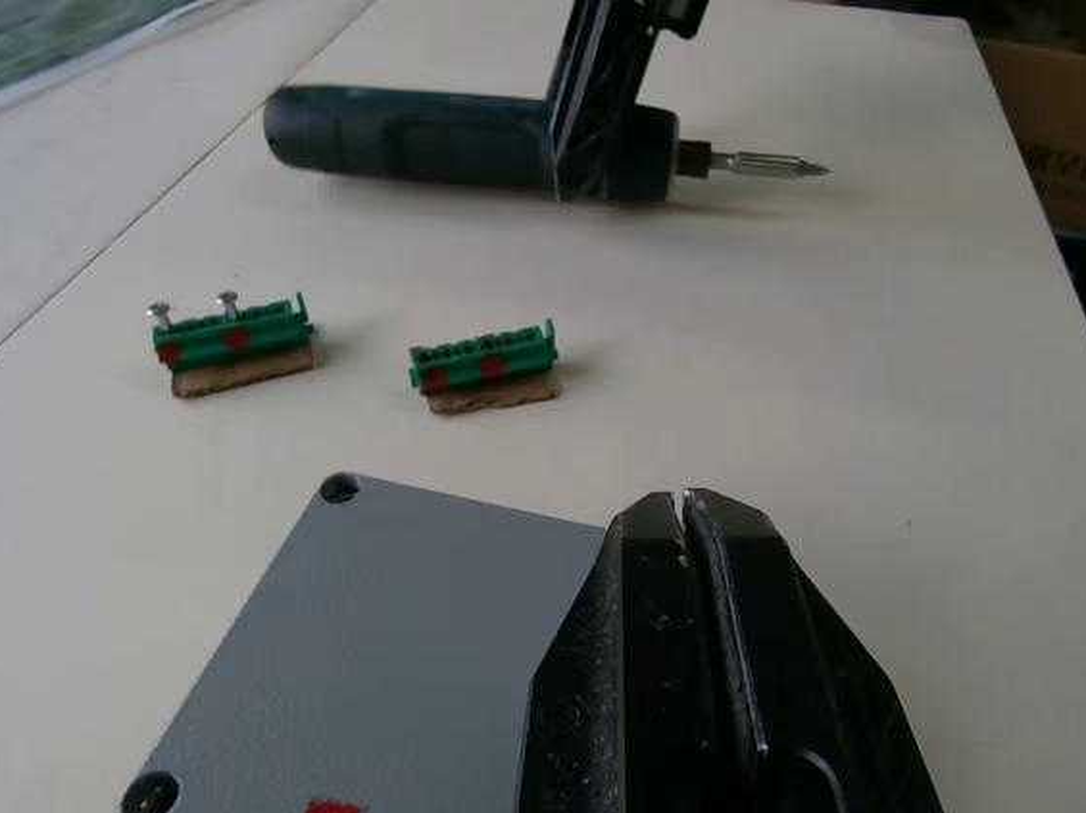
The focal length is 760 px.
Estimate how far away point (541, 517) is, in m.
0.146
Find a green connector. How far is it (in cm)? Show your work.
Position in the image: (491, 356)
Edge pixels: (411, 373), (554, 344)
Size in pixels = √((554 - 411)² + (373 - 344)²) = 146 px
Real size ≈ 4.6 cm
Depth = focal length · real size / size in pixels = 760 · 4.6 / 146 = 23.9 cm
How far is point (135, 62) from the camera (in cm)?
38.7
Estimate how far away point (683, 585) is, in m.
0.070
